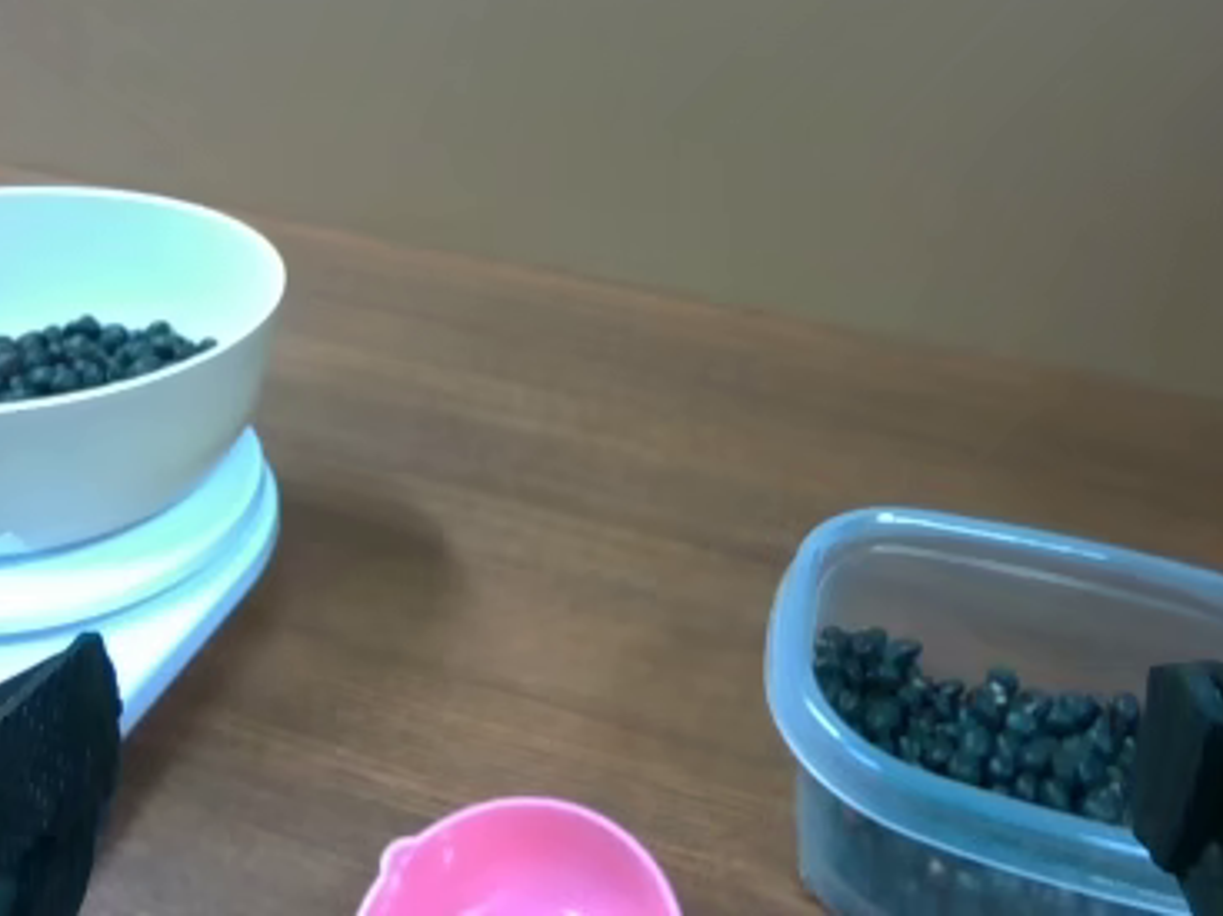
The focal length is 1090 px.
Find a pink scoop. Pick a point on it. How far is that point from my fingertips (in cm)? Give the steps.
Where the fingertips would meet: pixel (643, 710), depth ~ 9.5 cm
Pink scoop: pixel (518, 854), depth ~ 25.3 cm
Ahead = object depth - fingertip depth = 25.3 - 9.5 = 15.8 cm
Right of the fingertips ~ -3.0 cm
Down from the fingertips ~ 9.2 cm
Distance = sqrt(ahead**2 + right**2 + down**2) = sqrt(15.8**2 + (-3.0)**2 + 9.2**2) = 18.5 cm
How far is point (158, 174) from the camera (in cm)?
68.6
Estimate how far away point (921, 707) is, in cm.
30.1
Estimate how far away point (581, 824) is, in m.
0.253
